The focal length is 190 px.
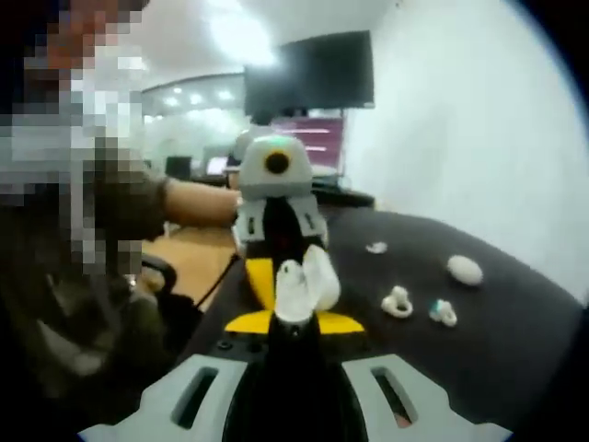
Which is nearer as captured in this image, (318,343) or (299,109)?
(318,343)

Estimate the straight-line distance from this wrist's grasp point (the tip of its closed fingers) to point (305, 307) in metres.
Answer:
0.029

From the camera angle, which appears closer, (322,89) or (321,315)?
(321,315)

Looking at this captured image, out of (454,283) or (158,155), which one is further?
(158,155)

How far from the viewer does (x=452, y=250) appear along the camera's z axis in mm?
303

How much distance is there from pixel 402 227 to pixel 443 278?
28.3cm

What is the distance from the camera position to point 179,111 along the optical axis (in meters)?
2.137

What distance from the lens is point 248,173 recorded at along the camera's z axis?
0.185 m

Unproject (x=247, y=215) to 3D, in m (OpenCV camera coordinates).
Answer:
(-0.046, -0.006, 0.188)

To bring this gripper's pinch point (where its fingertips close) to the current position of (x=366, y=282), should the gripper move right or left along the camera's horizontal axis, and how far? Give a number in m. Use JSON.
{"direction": "right", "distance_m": 0.064}

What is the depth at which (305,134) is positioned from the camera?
0.749m

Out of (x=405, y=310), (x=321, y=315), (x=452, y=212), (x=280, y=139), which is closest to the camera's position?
(x=321, y=315)

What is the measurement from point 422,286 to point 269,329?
18.1cm

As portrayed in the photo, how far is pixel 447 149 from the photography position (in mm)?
575

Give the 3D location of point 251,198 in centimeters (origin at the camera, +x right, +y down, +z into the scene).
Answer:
(-4.5, -2.5, 20.4)

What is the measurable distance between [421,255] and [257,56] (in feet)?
3.514

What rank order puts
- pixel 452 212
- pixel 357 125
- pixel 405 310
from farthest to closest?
pixel 357 125 → pixel 452 212 → pixel 405 310

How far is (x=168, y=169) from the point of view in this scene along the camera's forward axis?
1913 mm

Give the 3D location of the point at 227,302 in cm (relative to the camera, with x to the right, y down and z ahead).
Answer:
(-5.3, 6.4, 14.0)

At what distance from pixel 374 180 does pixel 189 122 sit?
250.5 centimetres

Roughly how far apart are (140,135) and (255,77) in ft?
8.738

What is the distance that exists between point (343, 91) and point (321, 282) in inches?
27.81

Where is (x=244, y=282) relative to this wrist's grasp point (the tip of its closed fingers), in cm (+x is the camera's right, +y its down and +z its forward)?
(-5.8, 0.1, 4.5)

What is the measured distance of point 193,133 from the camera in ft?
7.382

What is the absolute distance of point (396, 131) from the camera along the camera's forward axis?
953 mm

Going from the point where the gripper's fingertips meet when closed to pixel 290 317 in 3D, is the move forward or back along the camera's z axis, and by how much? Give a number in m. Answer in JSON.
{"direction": "back", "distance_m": 0.033}

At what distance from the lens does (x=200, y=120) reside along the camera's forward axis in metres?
2.214
